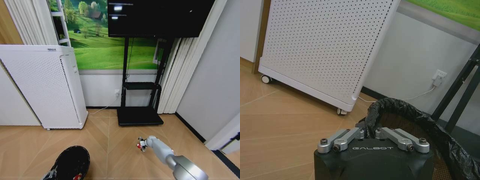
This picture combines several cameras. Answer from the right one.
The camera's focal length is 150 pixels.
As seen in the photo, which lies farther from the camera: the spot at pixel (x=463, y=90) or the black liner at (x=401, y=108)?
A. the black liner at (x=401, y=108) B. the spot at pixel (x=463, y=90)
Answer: B
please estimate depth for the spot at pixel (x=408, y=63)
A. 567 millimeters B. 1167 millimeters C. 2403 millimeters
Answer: B
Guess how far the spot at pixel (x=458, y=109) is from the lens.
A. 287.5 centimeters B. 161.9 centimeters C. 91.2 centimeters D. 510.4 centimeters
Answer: C
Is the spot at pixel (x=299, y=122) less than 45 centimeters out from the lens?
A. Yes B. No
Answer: B
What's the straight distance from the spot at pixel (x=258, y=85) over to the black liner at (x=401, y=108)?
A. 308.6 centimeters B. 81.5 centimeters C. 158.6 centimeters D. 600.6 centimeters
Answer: B
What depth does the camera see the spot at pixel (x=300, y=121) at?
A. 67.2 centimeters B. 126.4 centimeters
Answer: A
